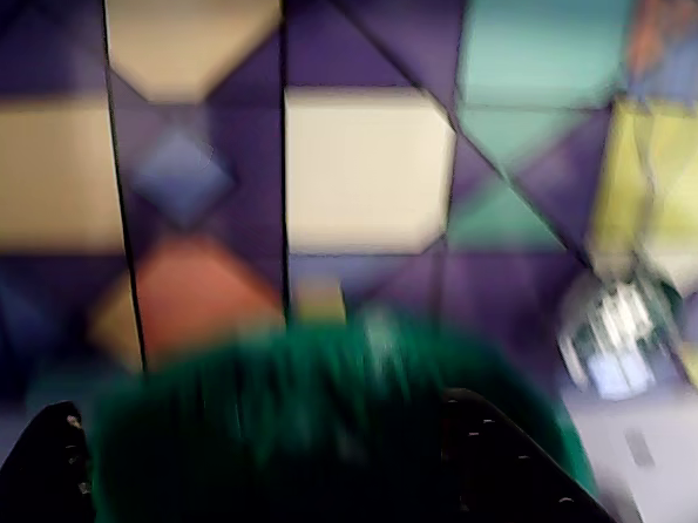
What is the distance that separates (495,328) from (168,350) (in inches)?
4.03

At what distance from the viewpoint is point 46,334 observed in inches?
9.01

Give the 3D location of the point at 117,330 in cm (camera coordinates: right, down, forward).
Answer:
(-6.9, 2.1, 23.0)

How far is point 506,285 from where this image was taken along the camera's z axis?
9.28 inches

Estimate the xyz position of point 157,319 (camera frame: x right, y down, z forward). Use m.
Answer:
(-0.057, 0.017, 0.229)

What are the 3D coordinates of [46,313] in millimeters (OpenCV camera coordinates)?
(-90, 15, 225)

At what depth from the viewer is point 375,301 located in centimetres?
23.4

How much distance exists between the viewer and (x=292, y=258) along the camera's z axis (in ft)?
0.734

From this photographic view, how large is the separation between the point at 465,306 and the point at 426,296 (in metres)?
0.013

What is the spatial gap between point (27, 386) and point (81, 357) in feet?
0.072

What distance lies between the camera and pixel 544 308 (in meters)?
0.241

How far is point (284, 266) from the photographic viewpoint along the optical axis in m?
0.224

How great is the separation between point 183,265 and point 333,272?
1.71 inches

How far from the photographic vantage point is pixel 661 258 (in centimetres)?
23.6

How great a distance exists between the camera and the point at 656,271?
0.781ft

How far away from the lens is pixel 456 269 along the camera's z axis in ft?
0.758

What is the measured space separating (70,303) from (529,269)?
0.138 metres
